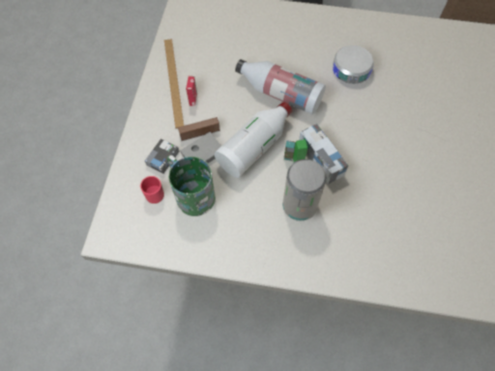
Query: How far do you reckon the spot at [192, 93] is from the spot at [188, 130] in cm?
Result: ~8 centimeters.
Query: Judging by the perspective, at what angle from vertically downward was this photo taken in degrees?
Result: ~27°.
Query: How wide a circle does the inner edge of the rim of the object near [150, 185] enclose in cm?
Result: ~3 centimeters.
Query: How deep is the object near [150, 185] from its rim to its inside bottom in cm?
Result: ~4 centimeters.
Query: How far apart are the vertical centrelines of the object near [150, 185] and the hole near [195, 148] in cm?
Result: ~12 centimeters.
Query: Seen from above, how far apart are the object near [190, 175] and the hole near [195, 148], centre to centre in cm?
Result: ~10 centimeters.
